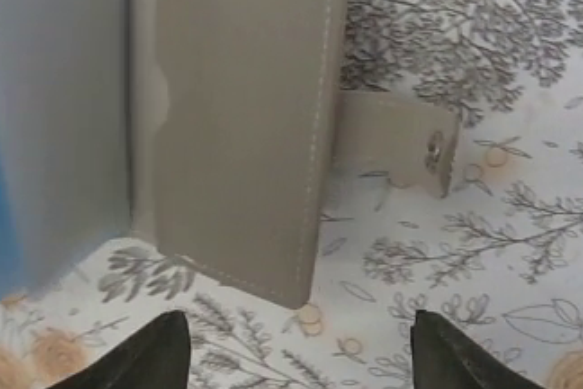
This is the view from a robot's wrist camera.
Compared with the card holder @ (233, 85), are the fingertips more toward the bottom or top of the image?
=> bottom
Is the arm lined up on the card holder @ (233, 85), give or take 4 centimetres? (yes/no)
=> yes
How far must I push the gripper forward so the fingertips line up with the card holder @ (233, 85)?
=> 7.4 centimetres
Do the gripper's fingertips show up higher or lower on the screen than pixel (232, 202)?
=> lower
